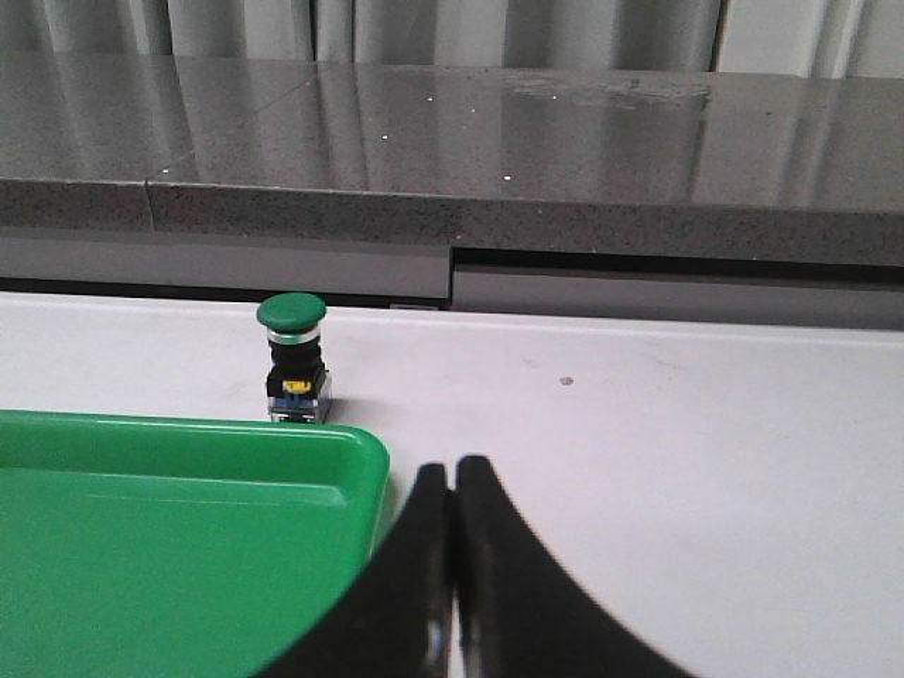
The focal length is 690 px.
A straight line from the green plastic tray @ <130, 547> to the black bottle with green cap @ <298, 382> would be 4.6 inches long.
